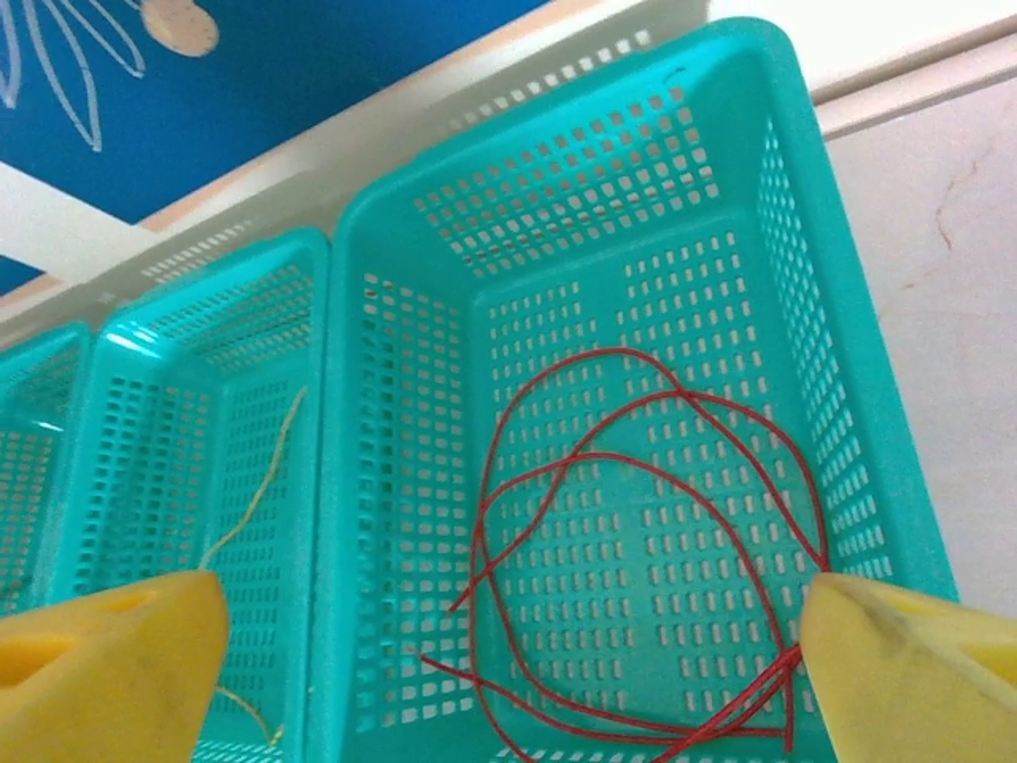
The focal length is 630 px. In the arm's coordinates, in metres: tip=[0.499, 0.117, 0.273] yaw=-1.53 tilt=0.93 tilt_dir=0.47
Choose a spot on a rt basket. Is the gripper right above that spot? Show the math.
Rt basket: at (652, 207)
Going straight down, the gripper lands at: (764, 609)
Gap right in the picture ≈ -0.031 m
Gap up in the picture ≈ 0.223 m
Picture right, in the arm's axes = (cos(yaw), sin(yaw)) = (cos(-1.53), sin(-1.53)) = (0.041, -0.999)
Picture up, in the arm's axes = (-sin(yaw), cos(yaw)) = (0.999, 0.041)
Move = gap right · picture right + gap up · picture up = -0.031 · (0.041, -0.999) + 0.223 · (0.999, 0.041) = (0.222, 0.040) m
New position = tip + move = (0.499, 0.117) + (0.222, 0.040) = (0.721, 0.157) m
Length of the move = √(0.222² + 0.040²) = 0.226 m
Lined up (within 0.02 m)? 0.226 ≥ 0.02, so no
